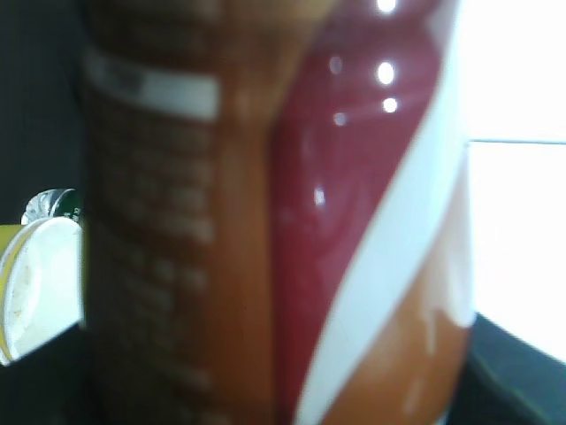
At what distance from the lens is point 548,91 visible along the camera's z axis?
48.0 cm

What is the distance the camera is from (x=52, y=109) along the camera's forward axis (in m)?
0.304

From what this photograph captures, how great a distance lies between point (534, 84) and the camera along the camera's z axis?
1.583ft

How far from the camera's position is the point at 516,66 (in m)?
0.482

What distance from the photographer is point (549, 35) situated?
475mm
